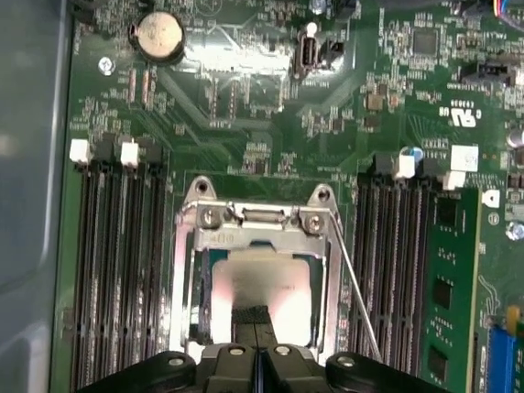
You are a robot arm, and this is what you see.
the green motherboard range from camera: 6.5 inches
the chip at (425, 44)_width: 0.4 inches
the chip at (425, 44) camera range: 6.7 inches
